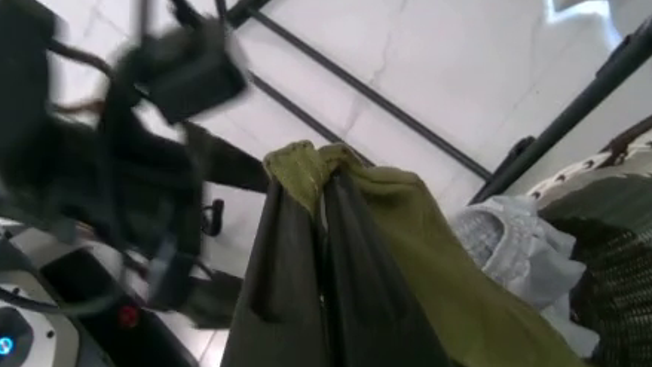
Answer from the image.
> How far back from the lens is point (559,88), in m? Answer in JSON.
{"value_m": 1.14}
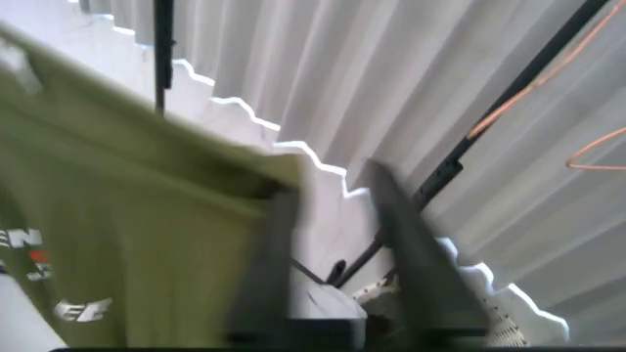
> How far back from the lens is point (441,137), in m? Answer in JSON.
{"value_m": 1.18}
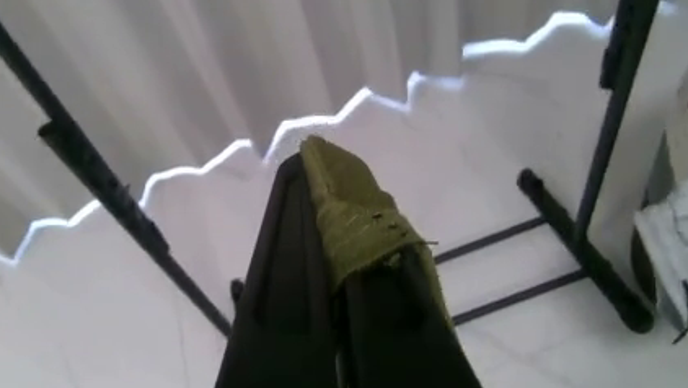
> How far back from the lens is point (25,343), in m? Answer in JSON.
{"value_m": 1.25}
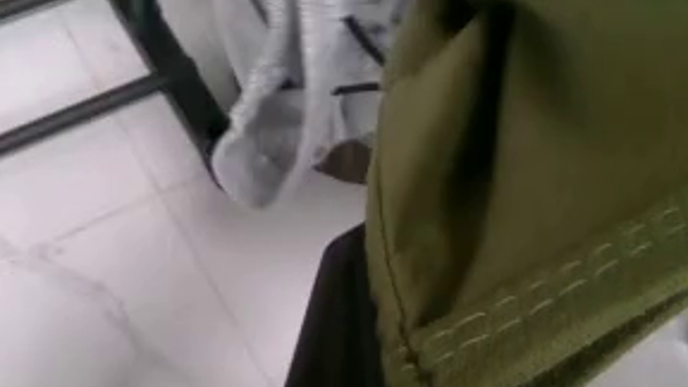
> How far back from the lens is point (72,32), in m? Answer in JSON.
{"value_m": 0.82}
